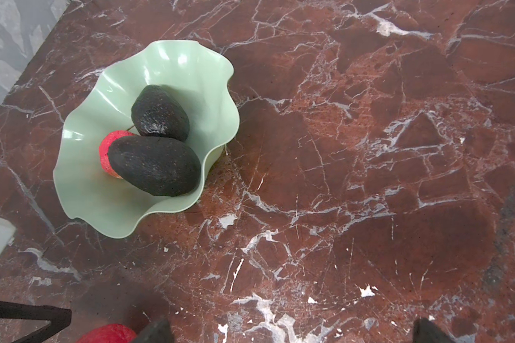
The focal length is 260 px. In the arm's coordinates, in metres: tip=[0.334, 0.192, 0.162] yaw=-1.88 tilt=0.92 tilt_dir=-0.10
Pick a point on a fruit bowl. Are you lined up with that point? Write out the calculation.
Fruit bowl: at (88, 206)
Going straight down, the gripper lands at: (332, 316)
Gap right in the picture ~ -0.245 m
Gap up in the picture ~ 0.101 m
Picture right, in the arm's axes = (cos(yaw), sin(yaw)) = (cos(-1.88), sin(-1.88)) = (-0.304, -0.953)
Picture up, in the arm's axes = (-sin(yaw), cos(yaw)) = (0.953, -0.304)
Move = gap right * picture right + gap up * picture up = -0.245 * (-0.304, -0.953) + 0.101 * (0.953, -0.304) = (0.171, 0.203) m
Goal = tip + move = (0.334, 0.192) + (0.171, 0.203) = (0.505, 0.395) m
Length of the move = sqrt(0.171**2 + 0.203**2) = 0.265 m
Lined up (within 0.02 m)? 0.265 >= 0.02, so no
